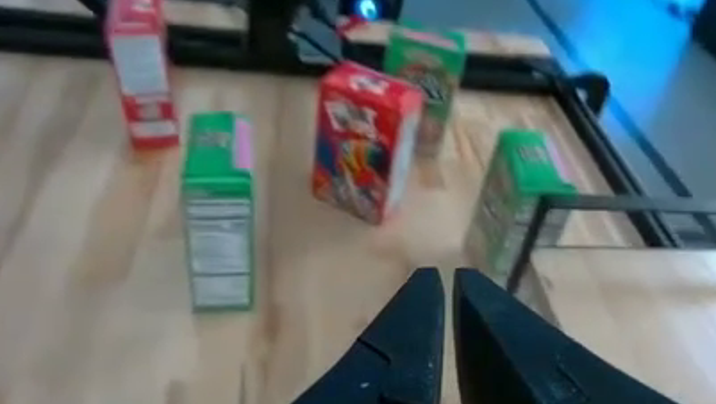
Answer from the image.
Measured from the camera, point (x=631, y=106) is 2583 millimeters away.
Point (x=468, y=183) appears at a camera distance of 577 millimeters.
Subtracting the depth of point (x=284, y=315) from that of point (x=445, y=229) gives 94 millimeters.
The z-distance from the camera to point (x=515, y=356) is 70 millimeters.
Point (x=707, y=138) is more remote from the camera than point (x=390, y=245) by 1937 millimeters.
